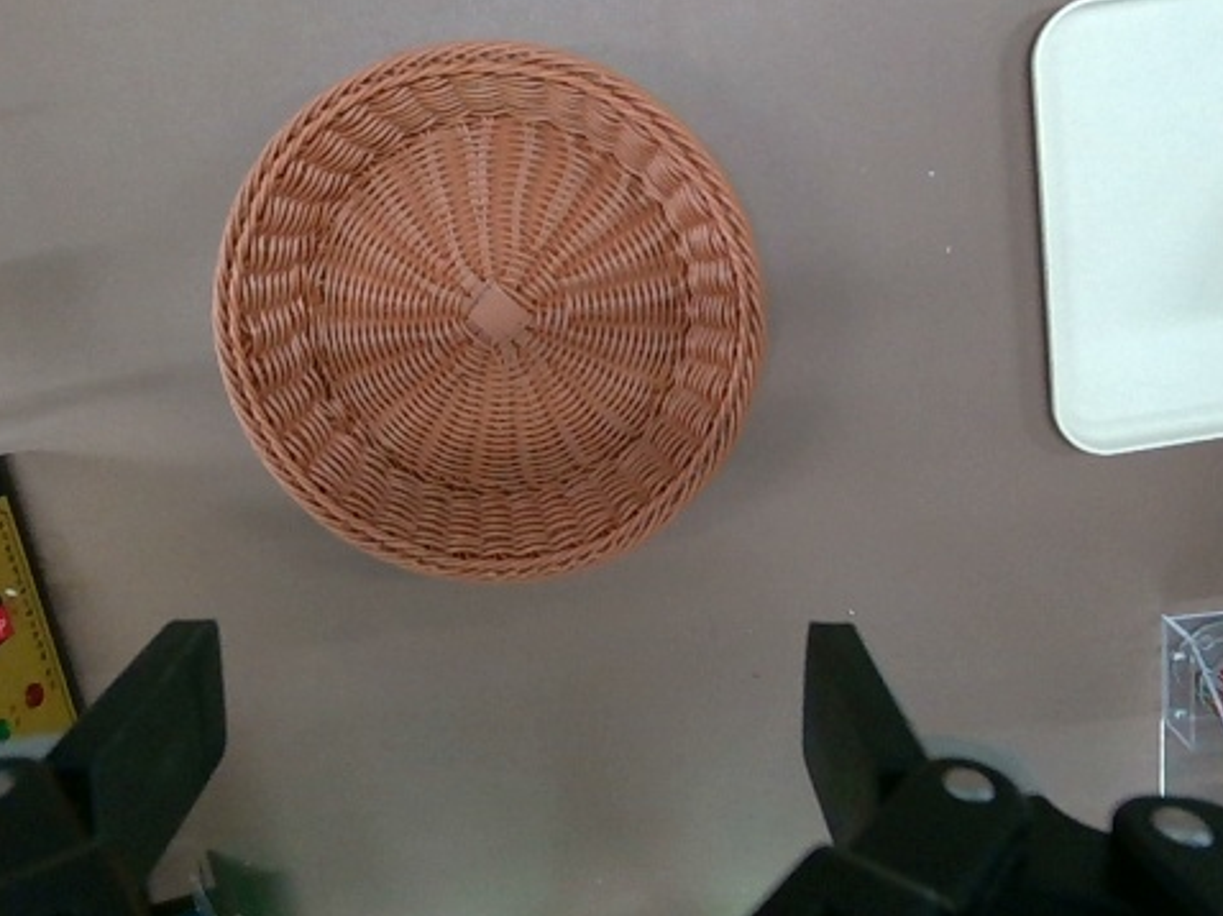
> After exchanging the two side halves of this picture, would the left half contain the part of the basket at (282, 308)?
no
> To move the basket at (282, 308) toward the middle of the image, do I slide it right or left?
right
